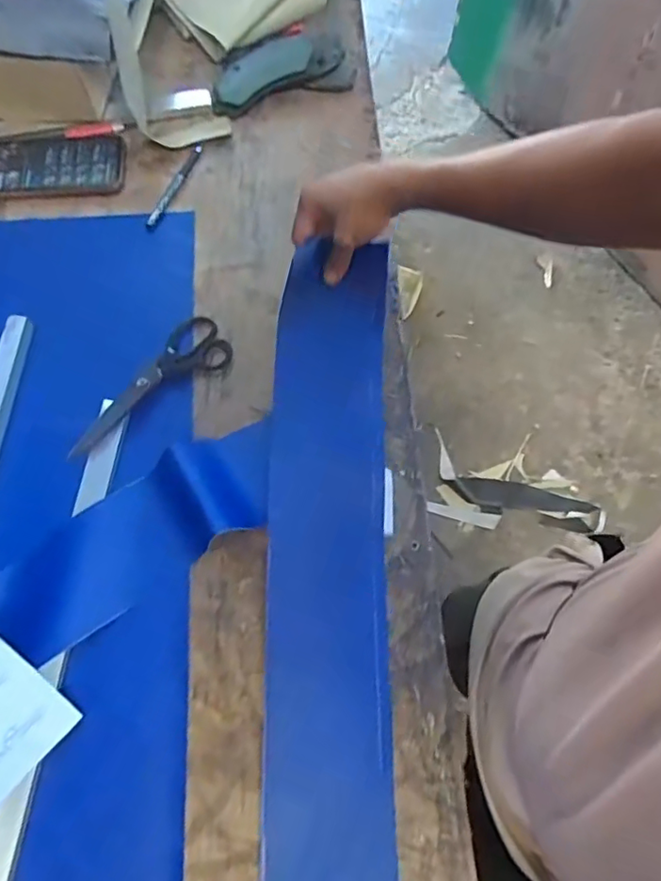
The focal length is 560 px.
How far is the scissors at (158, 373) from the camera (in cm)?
58.2
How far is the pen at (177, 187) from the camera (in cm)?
66.8
